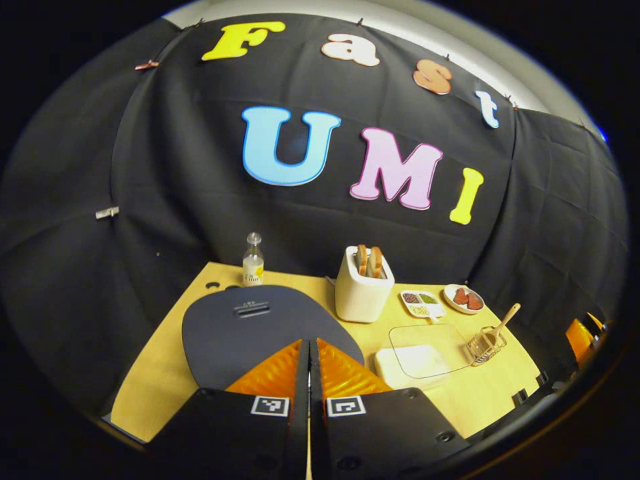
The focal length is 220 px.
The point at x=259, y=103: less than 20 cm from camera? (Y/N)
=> N
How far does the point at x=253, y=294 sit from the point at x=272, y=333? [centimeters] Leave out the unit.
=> 10
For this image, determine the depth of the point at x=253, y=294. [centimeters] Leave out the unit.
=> 33
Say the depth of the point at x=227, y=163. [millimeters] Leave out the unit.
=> 610
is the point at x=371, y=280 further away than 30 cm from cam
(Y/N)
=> Y
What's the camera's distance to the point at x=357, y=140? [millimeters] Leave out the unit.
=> 646
